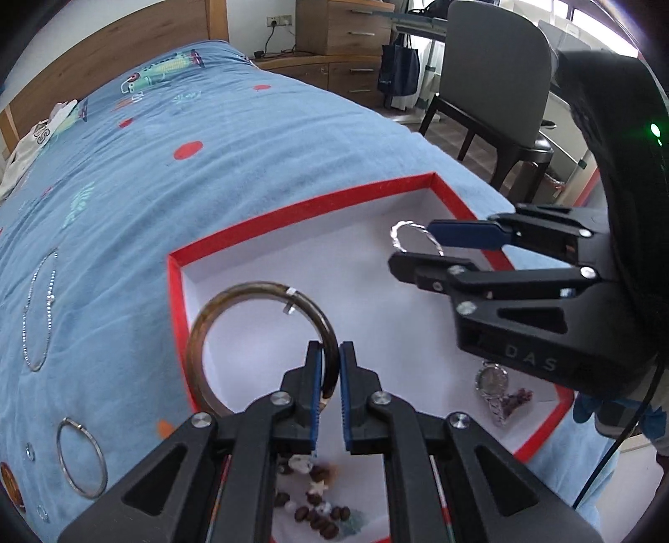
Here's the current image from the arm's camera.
<question>Report the depth value at pixel [333, 89]. Give it in centimetres.</question>
<answer>roughly 123.6 centimetres</answer>
<question>Next: pixel [251, 306] or pixel [505, 127], which is closer to the camera?</question>
<answer>pixel [251, 306]</answer>
<question>What's the 3D distance pixel [270, 85] to pixel [251, 306] (centimetres)?</question>
<answer>roughly 55.8 centimetres</answer>
<question>As seen in the photo, which lies farther from the camera: pixel [200, 405] or pixel [270, 85]?</question>
<answer>pixel [270, 85]</answer>
<question>How far does the camera sit from pixel [241, 336] (centimetres)?</question>
<answer>roughly 15.3 centimetres</answer>
<question>What distance separates pixel [291, 319] from the camera (centimetres)?</question>
<answer>roughly 16.1 centimetres</answer>
